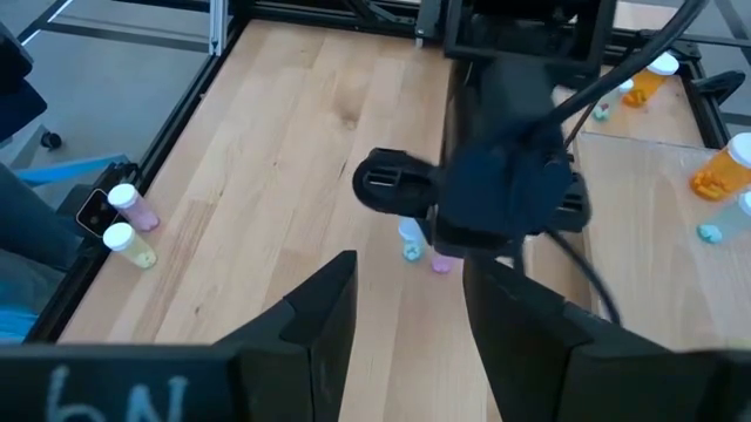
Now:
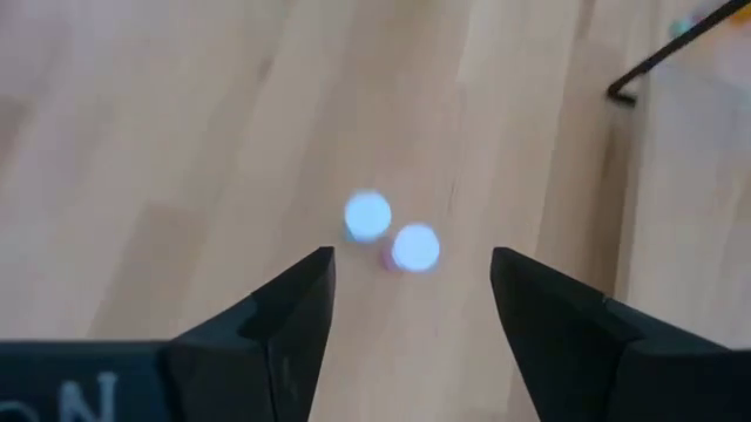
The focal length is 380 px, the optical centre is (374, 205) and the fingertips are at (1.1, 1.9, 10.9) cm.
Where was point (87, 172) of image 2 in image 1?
[247, 236]
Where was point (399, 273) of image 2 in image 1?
[444, 275]
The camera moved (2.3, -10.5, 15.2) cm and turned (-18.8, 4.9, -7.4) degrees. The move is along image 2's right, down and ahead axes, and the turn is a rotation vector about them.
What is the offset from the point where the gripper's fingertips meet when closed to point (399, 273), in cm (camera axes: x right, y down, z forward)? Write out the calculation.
In image 1: (444, 275)
Lens distortion: small
With the camera's turn undone = (444, 275) rotated by (18.8, -4.9, 7.4) degrees = (409, 156)
Parallax in y = 156 - 273 = -117 px
Pixels from centre = 156 - 205 = -49 px
Depth = (focal length * move down - pixels from centre * move ahead) / parallax = (380 * (-10.5) - (-49) * 15.2) / (-117) = (-3990 - (-744.8)) / (-117) = -3245.2 / (-117) = 27.7 cm
Right of the camera = (x - centre x) * depth / focal length = (399 - 374) * 27.7 / 380 = 1.8 cm
Down from the camera = (y - centre y) * depth / focal length = (273 - 205) * 27.7 / 380 = 5.0 cm
Offset = (right, down, depth) - fingertips = (1.8, 5.0, 27.7) - (1.1, 1.9, 10.9) = (0.7, 3.1, 16.8) cm
If I closed now, would that point be between the fingertips? no
